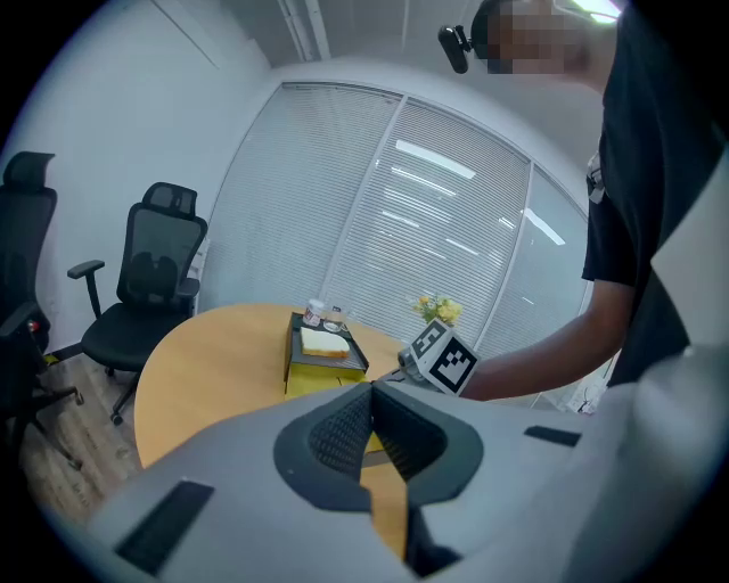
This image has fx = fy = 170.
Prompt: Along the viewing direction, how far away is pixel [227, 194]?
Response: 102.1 cm.

Prompt: Is pixel [402, 443] located more distant from the camera compared to pixel [463, 182]? Return a boolean.
Response: False

Prompt: Estimate the distance between the camera and pixel [374, 328].
Response: 108.1 cm.

Prompt: Which is at a greater distance from the camera, pixel [229, 359] or pixel [252, 305]?
Response: Pixel [252, 305].

Prompt: What depth does the camera see pixel [293, 308] at?
Response: 84.7 cm.

Prompt: how far apart pixel [229, 359] and pixel [252, 305]
Response: 37.7 cm.

